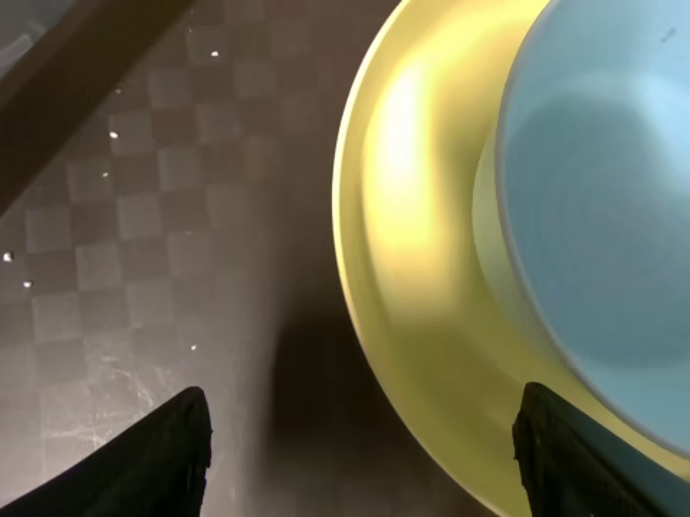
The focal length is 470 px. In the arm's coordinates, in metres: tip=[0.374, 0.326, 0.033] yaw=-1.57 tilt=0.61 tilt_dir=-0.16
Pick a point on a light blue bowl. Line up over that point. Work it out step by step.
Light blue bowl: at (673, 331)
Where the gripper would land: (339, 402)
Gap right in the picture ≈ 0.098 m
Gap up in the picture ≈ 0.021 m
Picture right, in the arm's axes = (cos(yaw), sin(yaw)) = (cos(-1.57), sin(-1.57)) = (0.001, -1.000)
Picture up, in the arm's axes = (-sin(yaw), cos(yaw)) = (1.000, 0.001)
Move = gap right × picture right + gap up × picture up = 0.098 × (0.001, -1.000) + 0.021 × (1.000, 0.001) = (0.021, -0.098) m
Target = tip + move = (0.374, 0.326) + (0.021, -0.098) = (0.395, 0.228) m
Length of the move = √(0.021² + (-0.098)²) = 0.100 m
Already lined up (within 0.02 m)? 0.100 ≥ 0.02, so no
